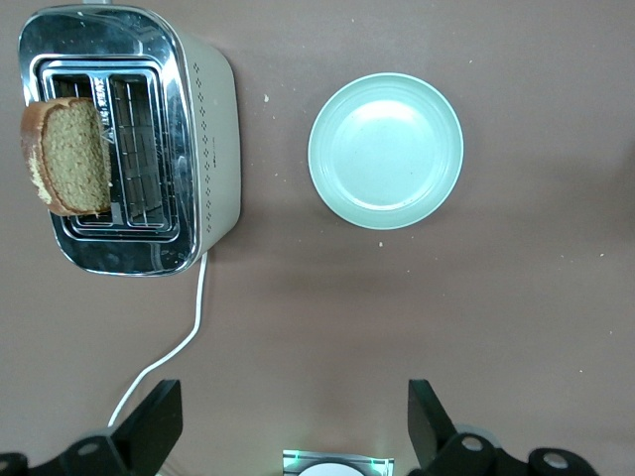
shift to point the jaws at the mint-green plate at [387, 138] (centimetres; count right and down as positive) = (+9.7, -16.8)
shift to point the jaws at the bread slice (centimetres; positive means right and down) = (-21.4, -12.7)
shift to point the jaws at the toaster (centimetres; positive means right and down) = (-13.1, -18.3)
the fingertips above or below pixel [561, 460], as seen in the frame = above
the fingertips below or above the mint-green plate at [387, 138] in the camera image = below
